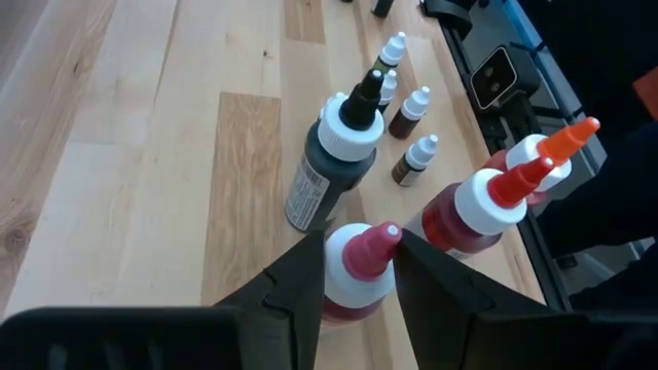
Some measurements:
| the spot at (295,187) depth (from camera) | 18.6 cm |
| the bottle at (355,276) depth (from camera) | 10.8 cm |
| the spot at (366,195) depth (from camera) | 24.2 cm |
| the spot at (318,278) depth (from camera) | 8.7 cm |
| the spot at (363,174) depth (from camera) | 15.8 cm |
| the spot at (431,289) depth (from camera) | 7.4 cm |
